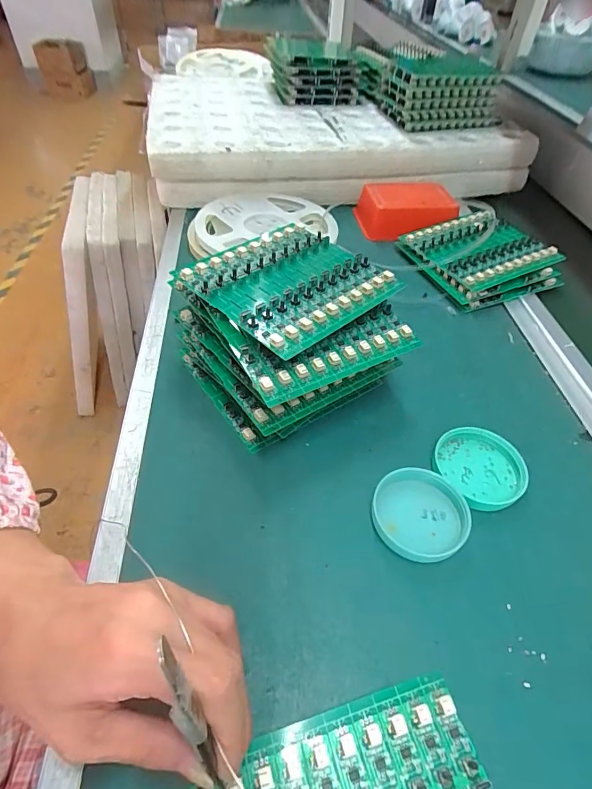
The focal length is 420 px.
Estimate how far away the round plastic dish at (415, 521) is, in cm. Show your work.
Opposite edges: (371, 515), (471, 515)
Actual span ≈ 6.9 cm
Span in pixels = 471 - 371 = 100 px
Distance from the camera = focal length * actual span / span in pixels = 420 * 6.9 / 100 = 29.0 cm
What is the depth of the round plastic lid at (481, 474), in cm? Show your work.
Opposite edges: (434, 469), (527, 469)
Actual span ≈ 7.2 cm
Span in pixels = 527 - 434 = 93 px
Distance from the camera = focal length * actual span / span in pixels = 420 * 7.2 / 93 = 32.5 cm
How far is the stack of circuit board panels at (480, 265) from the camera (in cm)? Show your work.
Opposite edges: (397, 242), (562, 284)
Actual span ≈ 20.5 cm
Span in pixels = sqrt((562 - 397)^2 + (284 - 242)^2) = 170 px
Distance from the camera = focal length * actual span / span in pixels = 420 * 20.5 / 170 = 50.6 cm
